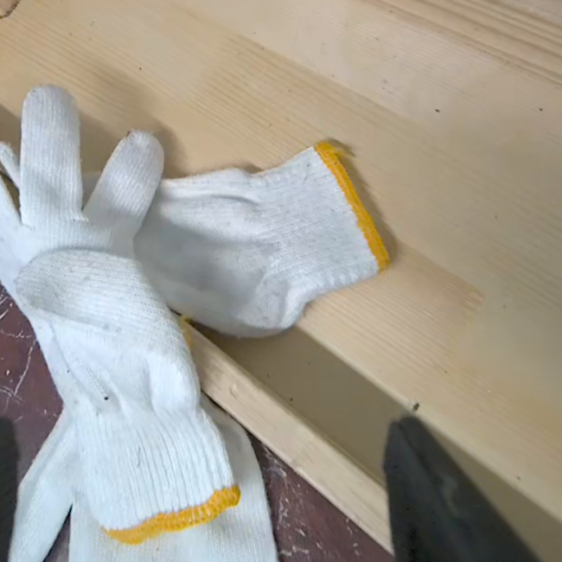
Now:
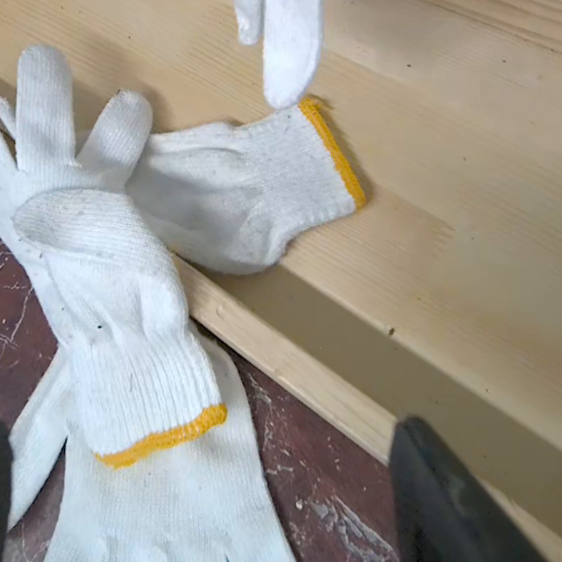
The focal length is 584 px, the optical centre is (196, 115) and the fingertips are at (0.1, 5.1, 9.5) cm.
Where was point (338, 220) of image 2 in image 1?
[360, 282]
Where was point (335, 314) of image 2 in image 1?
[355, 384]
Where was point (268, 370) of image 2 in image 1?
[285, 458]
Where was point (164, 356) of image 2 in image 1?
[174, 432]
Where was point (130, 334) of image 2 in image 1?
[139, 409]
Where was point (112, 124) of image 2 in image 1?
[121, 170]
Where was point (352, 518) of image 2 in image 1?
out of view
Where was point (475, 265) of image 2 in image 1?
[508, 337]
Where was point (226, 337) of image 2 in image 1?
[240, 418]
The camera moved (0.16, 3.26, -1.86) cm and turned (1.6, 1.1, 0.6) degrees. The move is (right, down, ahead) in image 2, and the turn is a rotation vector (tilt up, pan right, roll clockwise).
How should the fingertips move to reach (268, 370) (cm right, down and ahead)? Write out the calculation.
In image 1: (285, 458)
Lens distortion: small
With the camera's turn undone = (285, 458) rotated by (-1.6, -1.1, -0.6) degrees = (279, 478)
Parallax in y = 478 − 370 = 108 px
Pixels from centre = 478 − 115 = 363 px
Depth = (focal length × move down − pixels from centre × move ahead) / parallax = (584 × 3.26 − 363 × (-1.86)) / 108 = (1903.84 − (-675.18)) / 108 = 2579.02 / 108 = 23.9 cm
Right of the camera ≈ 3.0 cm
Down from the camera ≈ 9.8 cm
From the fingertips = (right, down, depth) − fingertips = (3.0, 9.8, 23.9) − (0.1, 5.1, 9.5) = (2.9, 4.7, 14.4) cm
Would the fingertips close on that exact spot? no
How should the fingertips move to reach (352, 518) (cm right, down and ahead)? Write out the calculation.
In image 1: out of view, so can't triangulate
Depth by eye ≈ 26.2 cm
Right of the camera ≈ 7.0 cm
Down from the camera ≈ 16.9 cm
From the fingertips = (right, down, depth) − fingertips = (7.0, 16.9, 26.2) − (0.1, 5.1, 9.5) = (6.9, 11.8, 16.7) cm
Would the fingertips close on that exact spot? no
